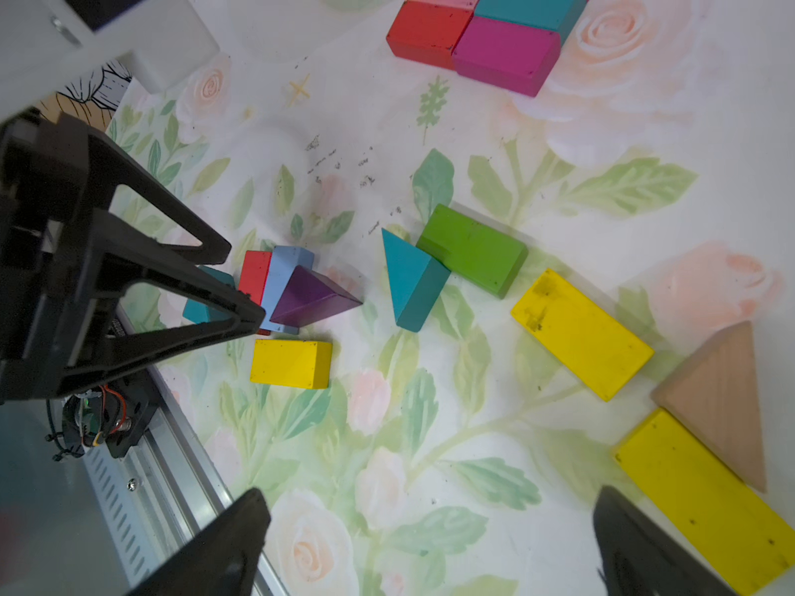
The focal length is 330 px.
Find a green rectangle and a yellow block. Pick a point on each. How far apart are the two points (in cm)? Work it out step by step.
Green rectangle: at (472, 249), depth ≈ 18.7 cm
Yellow block: at (595, 346), depth ≈ 15.5 cm
Gap across the image ≈ 7.1 cm
Depth gap = 18.7 − 15.5 = 3.2 cm
Distance = √(gap across the image² + depth gap²) = √(7.1² + 3.2²) = 7.8 cm
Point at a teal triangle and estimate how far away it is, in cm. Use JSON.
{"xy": [406, 259], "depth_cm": 18.6}
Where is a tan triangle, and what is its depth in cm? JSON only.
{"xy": [707, 394], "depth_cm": 12.5}
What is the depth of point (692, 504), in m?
0.13
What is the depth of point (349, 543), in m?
0.21
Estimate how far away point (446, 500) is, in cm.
18.7
